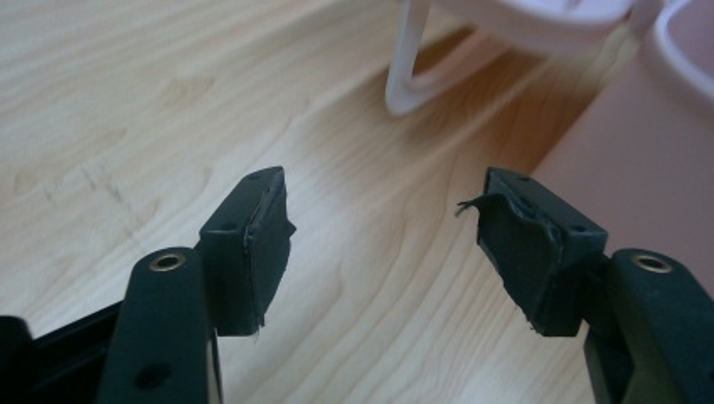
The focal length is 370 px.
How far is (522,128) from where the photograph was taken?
25.7 cm

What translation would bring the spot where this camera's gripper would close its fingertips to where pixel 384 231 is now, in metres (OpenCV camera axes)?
(0.006, 0.015, 0.097)

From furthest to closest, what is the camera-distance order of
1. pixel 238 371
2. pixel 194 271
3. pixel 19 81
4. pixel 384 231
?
pixel 19 81, pixel 384 231, pixel 238 371, pixel 194 271

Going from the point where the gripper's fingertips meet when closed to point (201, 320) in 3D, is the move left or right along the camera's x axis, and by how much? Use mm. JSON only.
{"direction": "left", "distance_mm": 35}

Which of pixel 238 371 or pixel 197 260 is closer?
pixel 197 260

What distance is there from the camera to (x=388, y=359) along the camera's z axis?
0.576 ft

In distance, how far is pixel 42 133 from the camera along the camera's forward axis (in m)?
0.22

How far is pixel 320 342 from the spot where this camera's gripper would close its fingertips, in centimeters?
9.6

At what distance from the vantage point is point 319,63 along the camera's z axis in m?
0.27

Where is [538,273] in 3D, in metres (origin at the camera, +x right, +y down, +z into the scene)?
(0.040, 0.016, 0.081)

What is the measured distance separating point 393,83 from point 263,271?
0.20 meters

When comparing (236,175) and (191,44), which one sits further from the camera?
(191,44)

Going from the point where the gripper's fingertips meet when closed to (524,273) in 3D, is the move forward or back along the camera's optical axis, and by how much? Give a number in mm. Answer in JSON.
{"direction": "back", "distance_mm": 26}

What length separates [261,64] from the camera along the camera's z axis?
26.5 cm

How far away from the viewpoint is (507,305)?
0.19 m

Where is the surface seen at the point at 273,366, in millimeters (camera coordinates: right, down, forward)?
(-39, 76, 169)

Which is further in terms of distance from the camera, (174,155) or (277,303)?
(174,155)

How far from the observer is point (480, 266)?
20.3cm

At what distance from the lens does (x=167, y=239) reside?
19.4 centimetres

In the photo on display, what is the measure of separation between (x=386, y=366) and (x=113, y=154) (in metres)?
0.20

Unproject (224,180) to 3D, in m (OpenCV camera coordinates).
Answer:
(-0.078, -0.013, 0.215)

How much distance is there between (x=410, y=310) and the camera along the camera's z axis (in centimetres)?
18.8

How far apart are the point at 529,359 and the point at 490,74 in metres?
0.20

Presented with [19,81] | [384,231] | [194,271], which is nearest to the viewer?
[194,271]

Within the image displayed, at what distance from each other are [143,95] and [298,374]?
0.20 metres

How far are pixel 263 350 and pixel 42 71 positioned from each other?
24.1 cm

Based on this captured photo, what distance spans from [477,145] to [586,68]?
13.8 centimetres
